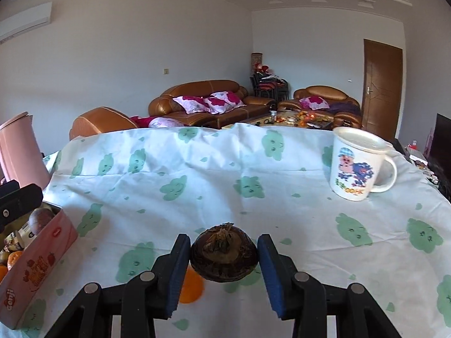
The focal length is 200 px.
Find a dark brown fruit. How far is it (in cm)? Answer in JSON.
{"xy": [222, 254], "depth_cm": 10.9}
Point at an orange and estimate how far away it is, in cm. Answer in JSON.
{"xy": [192, 287], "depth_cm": 14.4}
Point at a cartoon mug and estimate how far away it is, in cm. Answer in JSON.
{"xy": [360, 153], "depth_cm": 21.9}
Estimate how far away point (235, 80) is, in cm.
370.2
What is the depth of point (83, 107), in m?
1.78
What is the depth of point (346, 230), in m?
0.21
